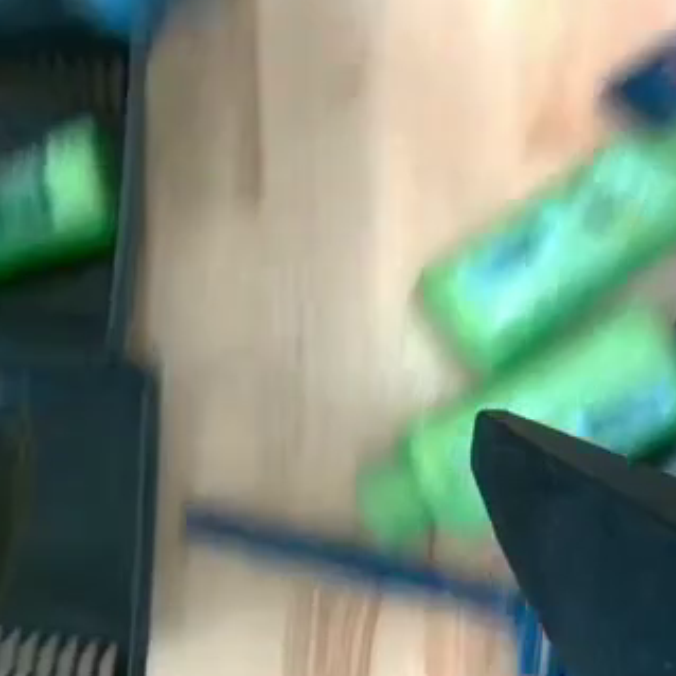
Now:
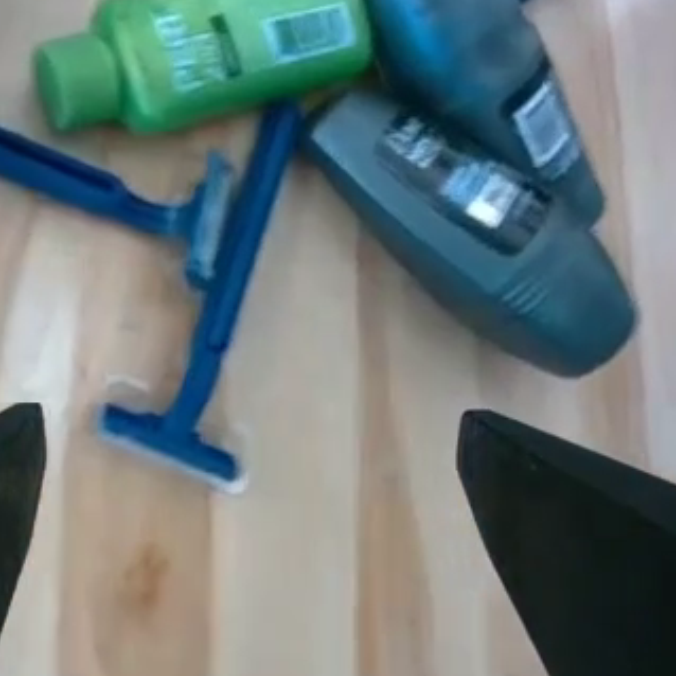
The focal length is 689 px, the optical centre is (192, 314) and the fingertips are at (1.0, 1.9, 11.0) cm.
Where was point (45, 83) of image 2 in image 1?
[363, 515]
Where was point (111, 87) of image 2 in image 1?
[416, 515]
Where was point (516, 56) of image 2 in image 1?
out of view
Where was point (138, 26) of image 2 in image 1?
[434, 453]
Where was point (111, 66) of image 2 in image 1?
[412, 501]
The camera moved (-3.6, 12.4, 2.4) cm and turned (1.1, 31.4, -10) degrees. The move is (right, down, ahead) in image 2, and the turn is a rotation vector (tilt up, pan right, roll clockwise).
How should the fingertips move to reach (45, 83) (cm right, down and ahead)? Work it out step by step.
In image 1: (363, 515)
Lens distortion: small
Without the rotation = (363, 515) rotated by (-1.1, -31.4, 10) degrees = (-64, 529)
Parallax in y = 529 - 83 = 446 px
Pixels from centre = 529 - 314 = 215 px
Depth = (focal length · move down - pixels from centre · move ahead) / parallax = (689 · 12.4 - 215 · 2.4) / 446 = (8543.6 - 516) / 446 = 8027.6 / 446 = 18.0 cm
Right of the camera = (x - centre x) · depth / focal length = (45 - 192) · 18.0 / 689 = -3.8 cm
Down from the camera = (y - centre y) · depth / focal length = (83 - 314) · 18.0 / 689 = -6.0 cm
Offset = (right, down, depth) - fingertips = (-3.8, -6.0, 18.0) - (1.0, 1.9, 11.0) = (-4.8, -7.9, 7.0) cm
Is that point where the fingertips would close? no
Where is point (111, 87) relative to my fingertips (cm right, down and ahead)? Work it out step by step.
In image 1: (416, 515)
Lens distortion: small
Without the rotation = (416, 515) rotated by (-1.1, -31.4, 10) degrees = (-10, 530)
Parallax in y = 530 - 87 = 443 px
Pixels from centre = 530 - 314 = 216 px
Depth = (focal length · move down - pixels from centre · move ahead) / parallax = (689 · 12.4 - 216 · 2.4) / 443 = (8543.6 - 518.4) / 443 = 8025.2 / 443 = 18.1 cm
Right of the camera = (x - centre x) · depth / focal length = (111 - 192) · 18.1 / 689 = -2.1 cm
Down from the camera = (y - centre y) · depth / focal length = (87 - 314) · 18.1 / 689 = -6.0 cm
Offset = (right, down, depth) - fingertips = (-2.1, -6.0, 18.1) - (1.0, 1.9, 11.0) = (-3.1, -7.9, 7.1) cm
Is that point where the fingertips would close? no
